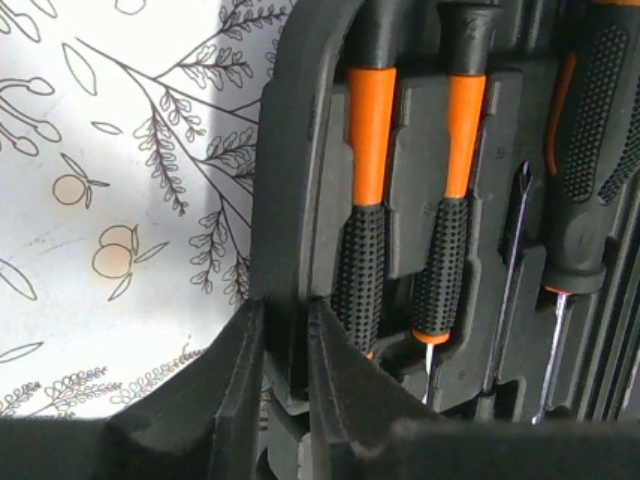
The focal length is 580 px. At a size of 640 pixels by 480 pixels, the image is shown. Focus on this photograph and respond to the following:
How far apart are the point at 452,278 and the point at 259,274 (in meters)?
0.056

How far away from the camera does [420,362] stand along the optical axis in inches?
6.90

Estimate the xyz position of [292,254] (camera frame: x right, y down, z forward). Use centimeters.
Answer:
(-0.6, 0.3, 12.9)

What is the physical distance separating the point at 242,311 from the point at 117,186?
0.132ft

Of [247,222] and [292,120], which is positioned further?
[247,222]

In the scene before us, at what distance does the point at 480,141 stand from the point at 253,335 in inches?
3.23

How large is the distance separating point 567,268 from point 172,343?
13.1cm

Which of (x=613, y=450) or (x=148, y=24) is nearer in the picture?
(x=613, y=450)

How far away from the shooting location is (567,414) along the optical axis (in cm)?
24.5

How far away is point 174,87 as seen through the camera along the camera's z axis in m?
0.129

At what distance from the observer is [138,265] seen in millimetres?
140

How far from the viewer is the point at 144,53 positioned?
4.85 inches

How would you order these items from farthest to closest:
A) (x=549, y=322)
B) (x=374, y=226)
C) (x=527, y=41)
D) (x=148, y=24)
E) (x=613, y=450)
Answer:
(x=549, y=322) > (x=527, y=41) > (x=374, y=226) > (x=148, y=24) > (x=613, y=450)

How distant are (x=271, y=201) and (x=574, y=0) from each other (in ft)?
0.358

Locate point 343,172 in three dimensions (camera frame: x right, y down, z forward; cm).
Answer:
(0.5, -1.5, 13.2)

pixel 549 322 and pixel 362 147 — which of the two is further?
pixel 549 322

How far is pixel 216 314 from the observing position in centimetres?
15.8

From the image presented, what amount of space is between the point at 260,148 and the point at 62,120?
1.74 inches

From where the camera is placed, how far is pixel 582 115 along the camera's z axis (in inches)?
6.80

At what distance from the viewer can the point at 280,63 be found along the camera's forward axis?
12.8 centimetres

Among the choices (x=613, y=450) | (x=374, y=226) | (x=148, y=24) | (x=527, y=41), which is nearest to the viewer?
(x=613, y=450)

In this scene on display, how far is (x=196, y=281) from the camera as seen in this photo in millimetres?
151

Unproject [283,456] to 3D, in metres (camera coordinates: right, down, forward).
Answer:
(-0.010, 0.060, 0.159)
